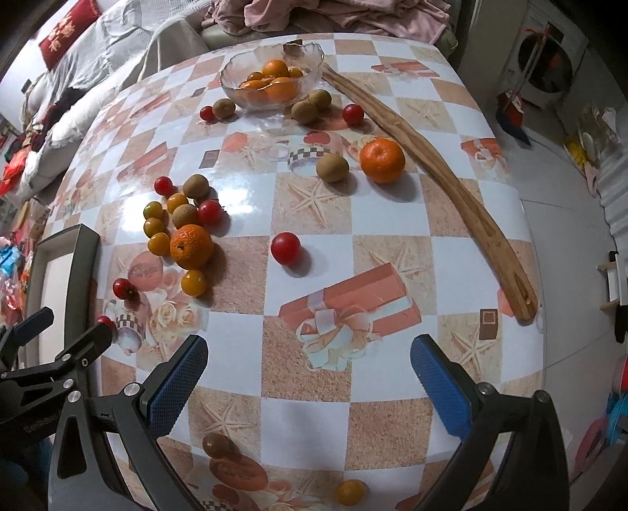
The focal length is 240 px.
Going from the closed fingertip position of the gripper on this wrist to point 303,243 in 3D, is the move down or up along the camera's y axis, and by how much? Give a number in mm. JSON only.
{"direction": "up", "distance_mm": 56}

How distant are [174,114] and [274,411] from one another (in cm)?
39.3

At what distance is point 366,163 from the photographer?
0.180 metres

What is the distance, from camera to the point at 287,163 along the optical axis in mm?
213

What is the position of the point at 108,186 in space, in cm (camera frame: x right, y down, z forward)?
(-29.0, -11.9, 24.7)

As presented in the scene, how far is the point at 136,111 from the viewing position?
0.298 m

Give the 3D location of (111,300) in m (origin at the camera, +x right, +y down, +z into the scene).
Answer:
(-0.215, 0.036, 0.198)

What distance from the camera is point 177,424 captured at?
15.9 centimetres

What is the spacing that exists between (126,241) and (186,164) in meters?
0.110

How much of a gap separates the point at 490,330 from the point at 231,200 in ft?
0.837

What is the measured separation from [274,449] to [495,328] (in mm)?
204

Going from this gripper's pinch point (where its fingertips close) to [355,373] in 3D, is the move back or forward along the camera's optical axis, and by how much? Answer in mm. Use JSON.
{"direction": "forward", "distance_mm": 31}

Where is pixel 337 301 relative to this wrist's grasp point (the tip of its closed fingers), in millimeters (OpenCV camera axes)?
(20, -12, 46)

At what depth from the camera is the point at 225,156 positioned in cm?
22.5

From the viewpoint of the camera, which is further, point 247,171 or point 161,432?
point 247,171

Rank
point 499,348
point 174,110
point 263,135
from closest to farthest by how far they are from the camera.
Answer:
point 499,348, point 263,135, point 174,110

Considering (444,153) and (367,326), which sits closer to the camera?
(367,326)

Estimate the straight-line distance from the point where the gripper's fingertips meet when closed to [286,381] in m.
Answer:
0.060

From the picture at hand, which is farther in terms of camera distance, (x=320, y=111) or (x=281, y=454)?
(x=320, y=111)

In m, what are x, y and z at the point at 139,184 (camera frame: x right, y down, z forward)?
(-0.210, -0.104, 0.234)

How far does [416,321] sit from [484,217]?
11.2 centimetres

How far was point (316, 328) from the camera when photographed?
17.1cm

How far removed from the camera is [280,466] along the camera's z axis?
0.144 m

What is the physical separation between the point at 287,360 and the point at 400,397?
3.53 inches

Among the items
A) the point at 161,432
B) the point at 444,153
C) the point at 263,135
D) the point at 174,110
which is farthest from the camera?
the point at 174,110

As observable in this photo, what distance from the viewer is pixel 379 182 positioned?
18.9cm

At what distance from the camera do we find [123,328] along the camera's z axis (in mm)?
188
